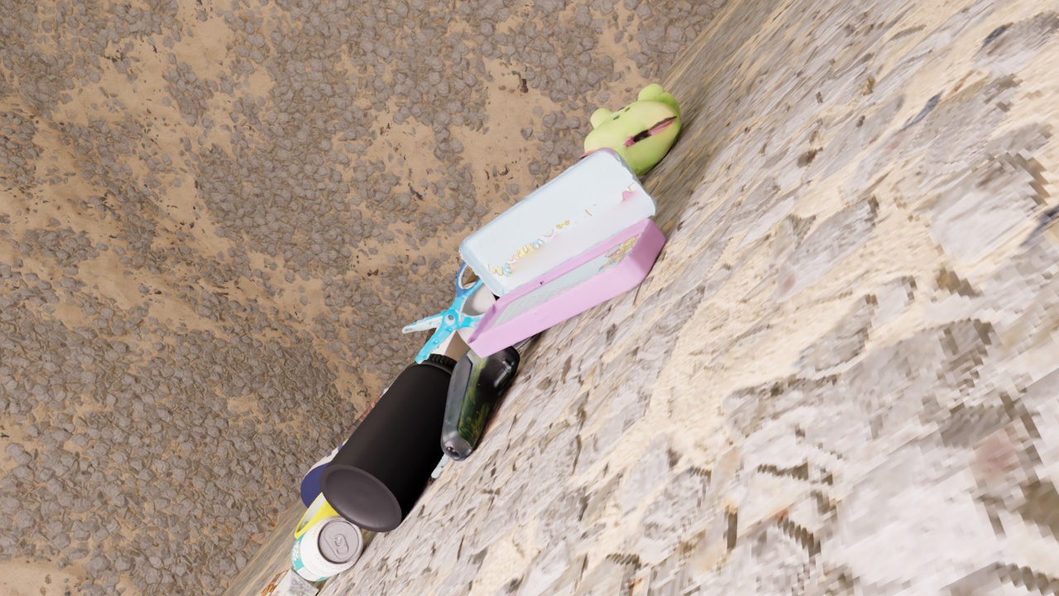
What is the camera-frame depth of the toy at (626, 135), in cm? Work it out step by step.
Edge pixels: (586, 136), (678, 135)
True size across the view ≈ 12.4 cm
Apparent size = √((678 - 586)² + (136 - 135)²) = 92 px
Focal length ≈ 760 px
Depth = focal length · true size / apparent size = 760 · 12.4 / 92 = 102.4 cm
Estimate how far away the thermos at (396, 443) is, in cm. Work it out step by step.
Edge pixels: (456, 361), (339, 513)
True size across the view ≈ 19.5 cm
Apparent size = √((456 - 339)² + (513 - 361)²) = 192 px
Depth = focal length · true size / apparent size = 760 · 19.5 / 192 = 77.2 cm
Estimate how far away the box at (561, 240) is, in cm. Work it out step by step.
Edge pixels: (467, 339), (655, 211)
True size across the view ≈ 19.6 cm
Apparent size = √((655 - 467)² + (339 - 211)²) = 227 px
Depth = focal length · true size / apparent size = 760 · 19.6 / 227 = 65.6 cm
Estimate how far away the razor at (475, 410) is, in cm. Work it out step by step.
Edge pixels: (510, 347), (451, 458)
True size across the view ≈ 11.6 cm
Apparent size = √((510 - 451)² + (458 - 347)²) = 126 px
Depth = focal length · true size / apparent size = 760 · 11.6 / 126 = 70.0 cm
